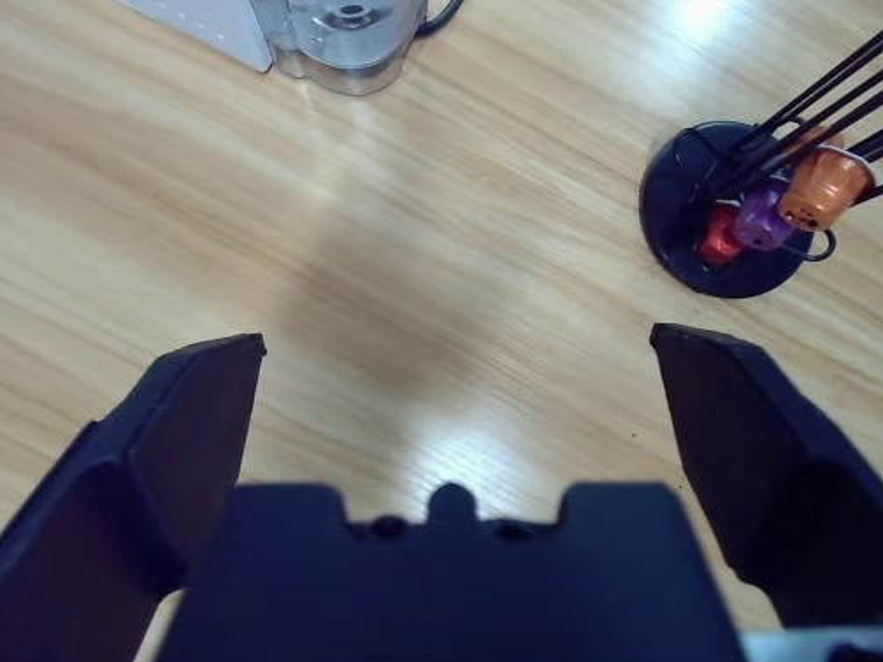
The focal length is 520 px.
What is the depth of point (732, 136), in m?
0.321
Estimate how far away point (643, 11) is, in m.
0.333
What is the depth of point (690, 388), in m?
0.105
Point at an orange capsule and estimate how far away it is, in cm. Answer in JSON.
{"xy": [831, 179], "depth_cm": 22.1}
